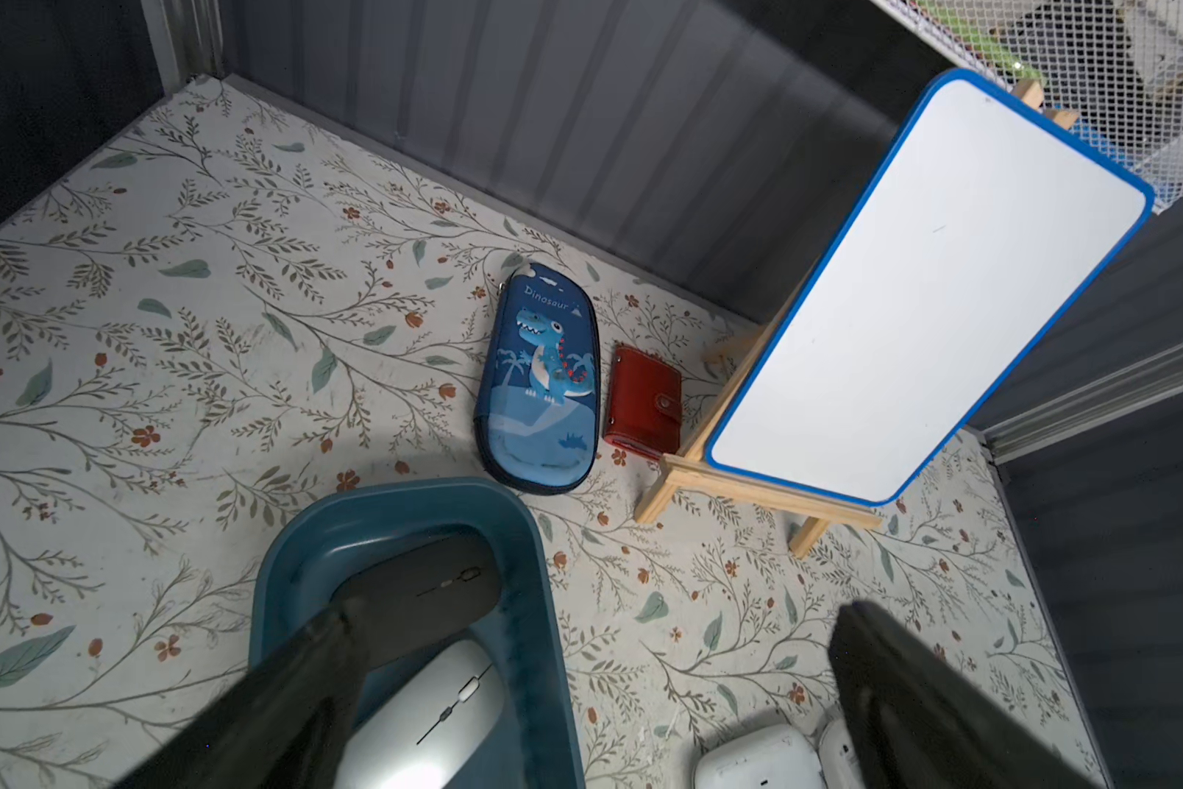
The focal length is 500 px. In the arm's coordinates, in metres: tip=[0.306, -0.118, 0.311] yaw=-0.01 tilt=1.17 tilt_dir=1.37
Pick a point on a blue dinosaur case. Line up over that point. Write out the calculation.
Blue dinosaur case: pixel (541, 386)
Where the gripper would land: (404, 716)
Offset right in the picture ≈ 0.065 m
Offset up in the picture ≈ 0.226 m
Picture right, in the arm's axes = (cos(yaw), sin(yaw)) = (cos(-0.01), sin(-0.01)) = (1.000, -0.010)
Picture up, in the arm's axes = (-sin(yaw), cos(yaw)) = (0.010, 1.000)
Move = offset right · picture right + offset up · picture up = 0.065 · (1.000, -0.010) + 0.226 · (0.010, 1.000) = (0.067, 0.225) m
Target = tip + move = (0.306, -0.118) + (0.067, 0.225) = (0.373, 0.107) m
Length of the move = √(0.067² + 0.225²) = 0.235 m
Already lined up (within 0.02 m)? 0.235 ≥ 0.02, so no
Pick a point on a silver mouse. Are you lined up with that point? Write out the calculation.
Silver mouse: pixel (428, 729)
Where the gripper would land: (404, 716)
Offset right in the picture ≈ 0.015 m
Offset up in the picture ≈ -0.005 m
Picture right, in the arm's axes = (cos(yaw), sin(yaw)) = (cos(-0.01), sin(-0.01)) = (1.000, -0.010)
Picture up, in the arm's axes = (-sin(yaw), cos(yaw)) = (0.010, 1.000)
Move = offset right · picture right + offset up · picture up = 0.015 · (1.000, -0.010) + (-0.005) · (0.010, 1.000) = (0.015, -0.005) m
Target = tip + move = (0.306, -0.118) + (0.015, -0.005) = (0.321, -0.123) m
Length of the move = √(0.015² + (-0.005)²) = 0.016 m
Lined up (within 0.02 m)? 0.016 < 0.02, so yes
